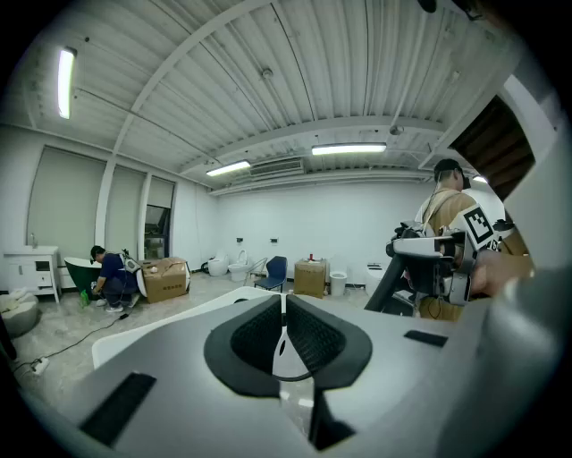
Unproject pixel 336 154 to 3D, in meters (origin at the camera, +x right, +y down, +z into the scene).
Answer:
(1.128, -1.596, 2.486)

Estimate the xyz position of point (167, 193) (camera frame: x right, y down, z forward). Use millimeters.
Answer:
(-3047, -982, 2875)

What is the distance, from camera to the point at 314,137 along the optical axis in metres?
2.032

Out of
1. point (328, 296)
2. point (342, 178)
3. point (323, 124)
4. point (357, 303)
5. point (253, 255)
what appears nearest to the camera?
point (323, 124)

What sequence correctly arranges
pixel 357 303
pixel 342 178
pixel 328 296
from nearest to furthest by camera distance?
pixel 357 303, pixel 328 296, pixel 342 178

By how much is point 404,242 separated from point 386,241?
10.839 feet

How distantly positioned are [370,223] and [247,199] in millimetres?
3385

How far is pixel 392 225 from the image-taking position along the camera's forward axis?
2606 millimetres

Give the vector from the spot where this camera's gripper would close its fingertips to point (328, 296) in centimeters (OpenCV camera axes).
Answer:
(88.0, 122.4, 226.8)

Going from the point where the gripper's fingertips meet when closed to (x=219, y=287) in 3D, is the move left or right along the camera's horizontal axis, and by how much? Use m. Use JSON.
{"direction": "left", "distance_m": 1.392}

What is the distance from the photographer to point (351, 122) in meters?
1.471

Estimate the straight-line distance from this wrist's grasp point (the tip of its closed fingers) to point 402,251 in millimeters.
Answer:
190

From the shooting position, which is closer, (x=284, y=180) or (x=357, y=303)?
(x=357, y=303)

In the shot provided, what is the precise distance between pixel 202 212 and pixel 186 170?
1.415m

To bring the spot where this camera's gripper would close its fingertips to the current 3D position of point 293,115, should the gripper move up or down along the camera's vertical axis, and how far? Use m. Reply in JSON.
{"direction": "up", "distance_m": 1.715}

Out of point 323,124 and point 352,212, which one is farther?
point 352,212

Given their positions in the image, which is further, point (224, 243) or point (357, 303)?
point (224, 243)

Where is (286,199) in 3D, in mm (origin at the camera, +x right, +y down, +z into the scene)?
(104, -835, 3502)

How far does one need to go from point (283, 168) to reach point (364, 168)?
6.118 ft

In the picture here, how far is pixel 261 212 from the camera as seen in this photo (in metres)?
3.733

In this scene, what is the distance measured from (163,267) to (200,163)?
2.231 meters

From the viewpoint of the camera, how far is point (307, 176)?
2848 millimetres

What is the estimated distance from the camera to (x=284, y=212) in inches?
137.93

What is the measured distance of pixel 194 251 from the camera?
3504 mm

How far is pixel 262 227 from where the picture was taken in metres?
3.700

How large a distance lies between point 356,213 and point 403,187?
1421 millimetres

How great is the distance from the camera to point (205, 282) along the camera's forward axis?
2898 millimetres
